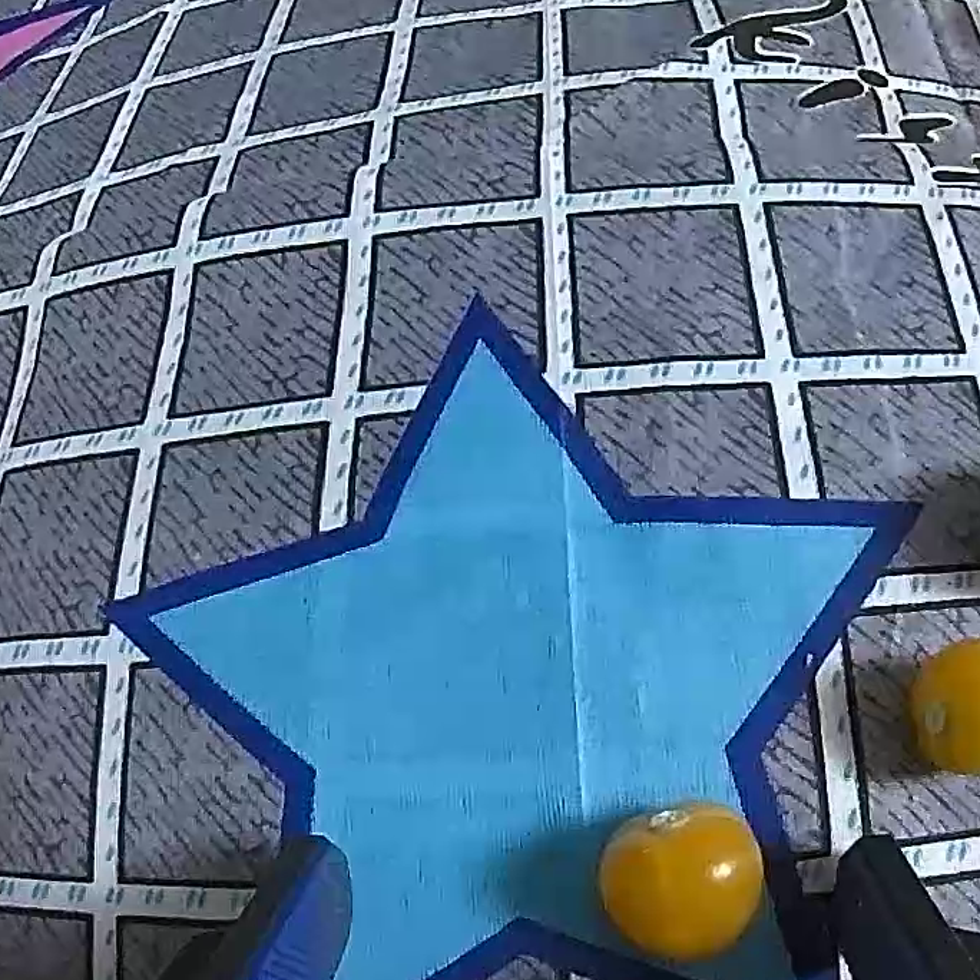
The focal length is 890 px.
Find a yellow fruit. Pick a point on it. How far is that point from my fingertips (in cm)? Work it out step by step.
Where the fingertips would meet: pixel (588, 846), depth ≈ 13.1 cm
Yellow fruit: pixel (681, 876), depth ≈ 10.7 cm
Forward = object depth − fingertip depth = 10.7 − 13.1 = -2.4 cm
Right of the fingertips ≈ 1.2 cm
Down from the fingertips ≈ -0.2 cm
Straight-line distance = √(forward² + right² + down²) = √((-2.4)² + 1.2² + (-0.2)²) = 2.7 cm
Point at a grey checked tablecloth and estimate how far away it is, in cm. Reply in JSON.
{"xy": [728, 314], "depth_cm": 15.5}
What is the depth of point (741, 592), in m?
0.137
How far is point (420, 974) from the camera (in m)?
0.120
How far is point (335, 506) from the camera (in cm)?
14.5
